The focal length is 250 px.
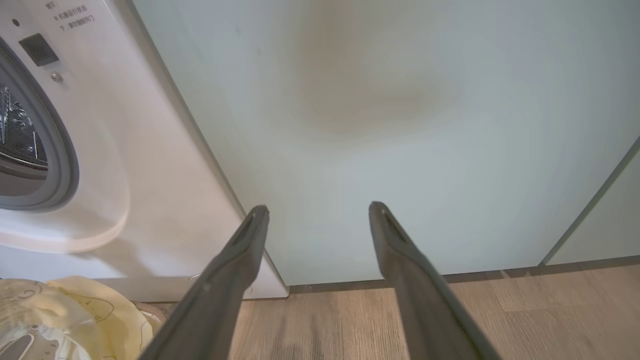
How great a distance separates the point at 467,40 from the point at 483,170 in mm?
134

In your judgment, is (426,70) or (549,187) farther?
(549,187)

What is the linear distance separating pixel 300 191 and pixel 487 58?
0.650 ft

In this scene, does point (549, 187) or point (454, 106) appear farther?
point (549, 187)

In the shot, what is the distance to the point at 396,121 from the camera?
0.690ft

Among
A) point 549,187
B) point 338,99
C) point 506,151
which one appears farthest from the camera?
point 549,187

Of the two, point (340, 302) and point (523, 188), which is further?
point (340, 302)

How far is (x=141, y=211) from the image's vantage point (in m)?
0.291

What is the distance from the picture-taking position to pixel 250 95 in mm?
195

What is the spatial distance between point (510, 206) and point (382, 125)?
201mm

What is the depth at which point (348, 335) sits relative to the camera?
1.401 feet

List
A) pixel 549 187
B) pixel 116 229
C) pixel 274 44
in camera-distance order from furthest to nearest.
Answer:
pixel 116 229 → pixel 549 187 → pixel 274 44

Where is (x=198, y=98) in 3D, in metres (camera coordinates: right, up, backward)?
(-0.097, 0.064, -0.195)

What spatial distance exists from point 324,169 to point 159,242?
263 millimetres

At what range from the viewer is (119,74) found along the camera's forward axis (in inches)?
7.13

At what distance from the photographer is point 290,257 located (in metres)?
0.359

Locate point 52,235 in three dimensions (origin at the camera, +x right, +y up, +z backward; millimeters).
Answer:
(-416, -87, -361)

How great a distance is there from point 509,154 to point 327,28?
0.206m

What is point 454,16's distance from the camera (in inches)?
6.22

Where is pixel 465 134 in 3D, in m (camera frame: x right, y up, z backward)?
(0.130, 0.040, -0.218)

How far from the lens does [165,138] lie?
0.220 meters

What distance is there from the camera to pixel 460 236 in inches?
12.77

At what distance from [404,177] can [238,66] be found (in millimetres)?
183
